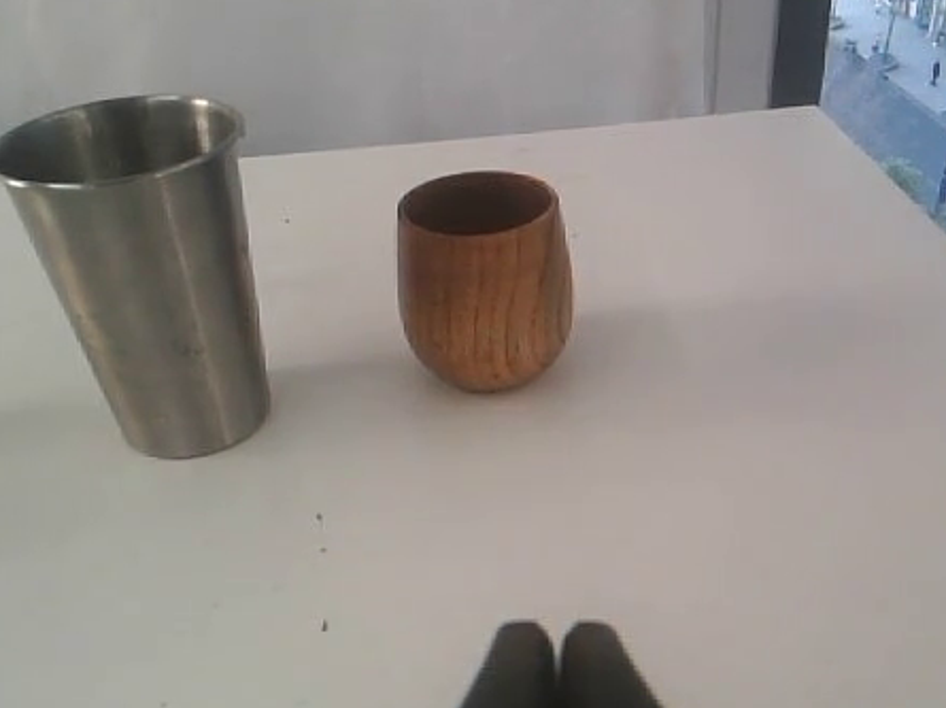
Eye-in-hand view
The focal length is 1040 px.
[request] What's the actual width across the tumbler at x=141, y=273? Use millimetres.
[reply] approx. 74 millimetres
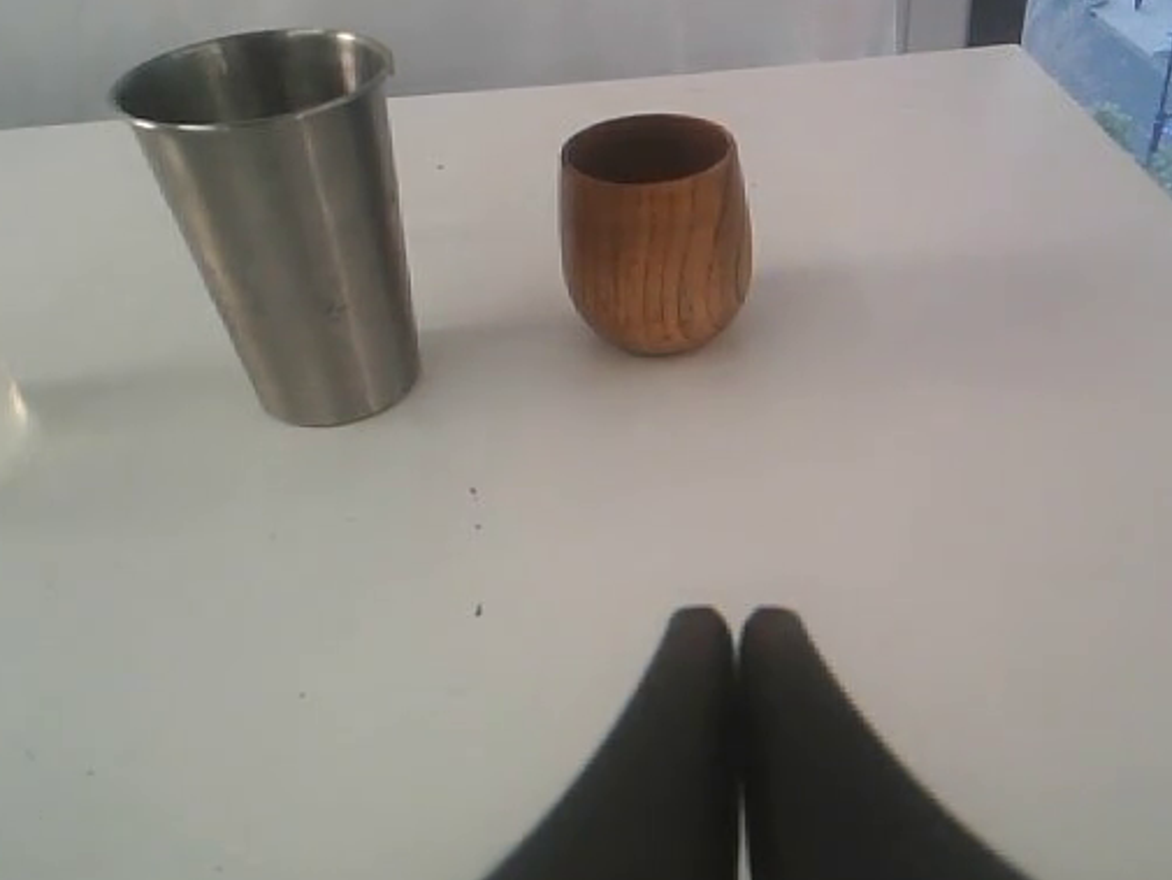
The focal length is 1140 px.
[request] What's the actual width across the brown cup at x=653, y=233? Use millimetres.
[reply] approx. 77 millimetres
